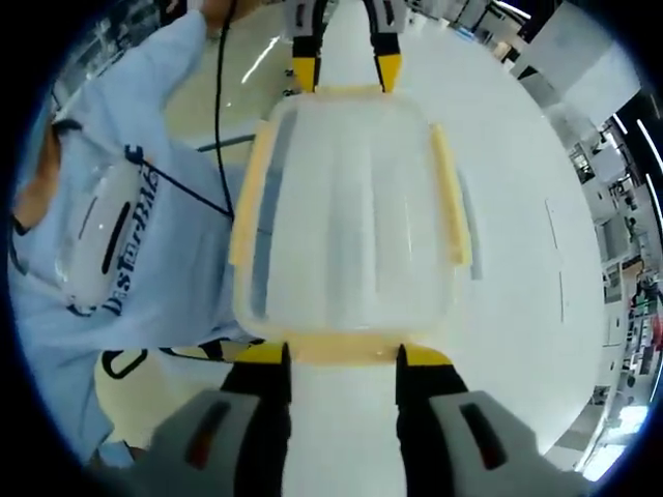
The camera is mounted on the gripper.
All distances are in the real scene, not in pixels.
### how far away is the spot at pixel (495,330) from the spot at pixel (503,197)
approx. 234 mm

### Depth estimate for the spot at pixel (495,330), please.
approx. 240 mm

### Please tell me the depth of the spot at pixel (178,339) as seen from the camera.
approx. 248 mm

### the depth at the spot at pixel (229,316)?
approx. 336 mm

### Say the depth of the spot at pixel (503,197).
approx. 310 mm

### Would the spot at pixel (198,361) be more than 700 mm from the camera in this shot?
no

